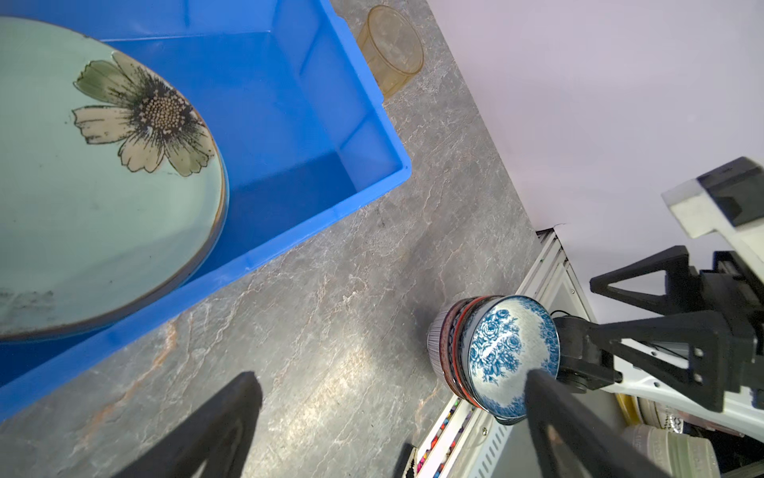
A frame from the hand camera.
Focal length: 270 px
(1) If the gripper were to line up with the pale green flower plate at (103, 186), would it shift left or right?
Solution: Left.
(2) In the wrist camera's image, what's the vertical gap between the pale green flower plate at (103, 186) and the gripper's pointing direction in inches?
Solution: 1 in up.
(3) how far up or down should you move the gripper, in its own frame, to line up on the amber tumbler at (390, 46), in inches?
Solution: 5 in up.
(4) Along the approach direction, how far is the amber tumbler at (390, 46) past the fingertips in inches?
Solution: 12 in.
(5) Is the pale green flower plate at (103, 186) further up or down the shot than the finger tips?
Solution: Up.
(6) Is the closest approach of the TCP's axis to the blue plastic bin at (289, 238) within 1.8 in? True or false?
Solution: False.
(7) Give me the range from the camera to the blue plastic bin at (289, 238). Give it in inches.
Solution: 8 in.
